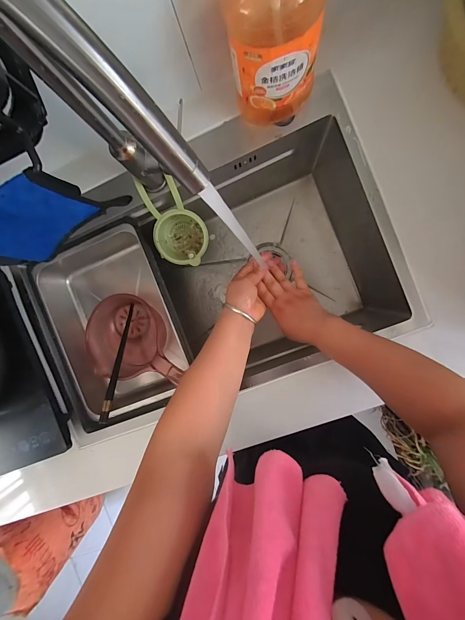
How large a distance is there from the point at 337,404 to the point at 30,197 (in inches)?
20.65

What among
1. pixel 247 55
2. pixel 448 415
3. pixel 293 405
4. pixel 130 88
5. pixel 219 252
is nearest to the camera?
pixel 130 88

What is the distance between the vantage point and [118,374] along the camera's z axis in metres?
0.542

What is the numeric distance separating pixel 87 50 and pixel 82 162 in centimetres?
45.4

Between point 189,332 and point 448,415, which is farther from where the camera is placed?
point 189,332

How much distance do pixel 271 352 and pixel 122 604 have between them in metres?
0.465

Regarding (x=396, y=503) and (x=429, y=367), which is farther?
(x=429, y=367)

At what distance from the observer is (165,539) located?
0.241 meters

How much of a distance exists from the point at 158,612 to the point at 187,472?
0.118m

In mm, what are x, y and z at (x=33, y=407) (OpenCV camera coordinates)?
(-359, 175, 507)

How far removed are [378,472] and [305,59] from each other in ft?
1.552

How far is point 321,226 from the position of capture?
661 mm

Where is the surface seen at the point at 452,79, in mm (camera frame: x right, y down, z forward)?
(316, -330, 404)

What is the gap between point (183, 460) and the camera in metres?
0.319

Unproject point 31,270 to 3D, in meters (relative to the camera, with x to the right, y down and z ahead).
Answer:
(-0.399, -0.078, 0.559)

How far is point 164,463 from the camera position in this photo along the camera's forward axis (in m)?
0.315

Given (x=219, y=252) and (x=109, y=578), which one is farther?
(x=219, y=252)

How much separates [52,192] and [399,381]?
18.34 inches

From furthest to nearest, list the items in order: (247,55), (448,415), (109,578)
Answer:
(247,55) → (448,415) → (109,578)

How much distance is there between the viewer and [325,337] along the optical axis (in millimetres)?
425

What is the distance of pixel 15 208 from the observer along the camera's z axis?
313mm

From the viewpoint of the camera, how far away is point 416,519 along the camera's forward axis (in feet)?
0.603

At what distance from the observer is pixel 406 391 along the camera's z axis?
34.6cm
